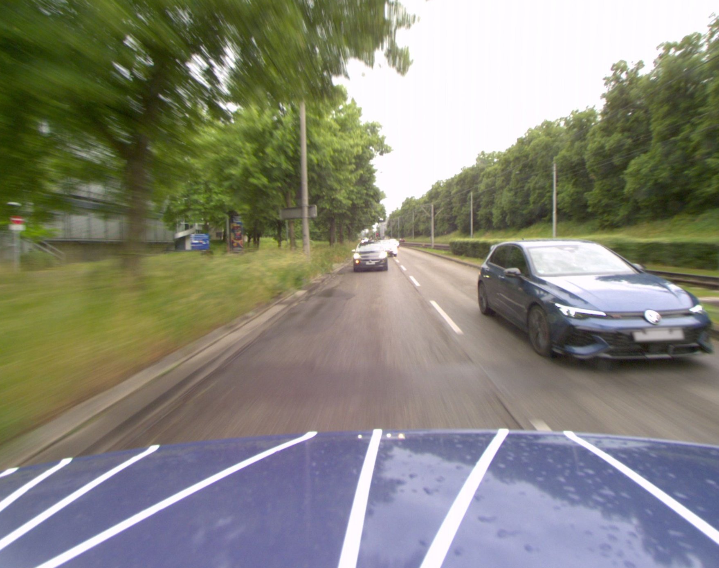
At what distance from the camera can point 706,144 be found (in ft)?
92.1

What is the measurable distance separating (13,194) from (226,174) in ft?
26.9

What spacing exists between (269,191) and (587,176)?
159 ft

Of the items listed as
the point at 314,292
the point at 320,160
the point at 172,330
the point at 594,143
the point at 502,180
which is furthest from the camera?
the point at 502,180

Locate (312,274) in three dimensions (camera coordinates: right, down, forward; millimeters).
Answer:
(-1614, -370, 13309)

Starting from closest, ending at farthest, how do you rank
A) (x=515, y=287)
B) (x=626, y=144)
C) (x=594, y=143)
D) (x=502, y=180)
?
(x=515, y=287) → (x=626, y=144) → (x=594, y=143) → (x=502, y=180)

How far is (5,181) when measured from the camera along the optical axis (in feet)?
19.4

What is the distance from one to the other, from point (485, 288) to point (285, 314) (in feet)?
13.8

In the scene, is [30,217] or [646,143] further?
[646,143]

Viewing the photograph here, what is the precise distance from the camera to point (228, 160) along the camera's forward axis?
16.1 m

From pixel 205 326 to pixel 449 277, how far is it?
9.79m

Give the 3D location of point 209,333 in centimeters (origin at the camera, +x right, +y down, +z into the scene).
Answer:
(-209, 67, 546)

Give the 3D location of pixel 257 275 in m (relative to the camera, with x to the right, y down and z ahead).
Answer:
(-2.31, -0.21, 8.66)

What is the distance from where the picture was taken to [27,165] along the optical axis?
22.4ft

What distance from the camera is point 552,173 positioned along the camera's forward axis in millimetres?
51292

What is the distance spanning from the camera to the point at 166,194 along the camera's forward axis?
716 cm

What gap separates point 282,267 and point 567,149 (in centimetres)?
4768

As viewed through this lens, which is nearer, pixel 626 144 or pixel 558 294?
pixel 558 294

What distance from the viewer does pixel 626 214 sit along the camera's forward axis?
1440 inches

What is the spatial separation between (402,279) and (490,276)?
24.5 feet

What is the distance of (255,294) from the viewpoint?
784cm

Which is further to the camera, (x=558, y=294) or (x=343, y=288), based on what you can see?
(x=343, y=288)

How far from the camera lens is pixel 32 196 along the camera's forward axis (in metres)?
7.57
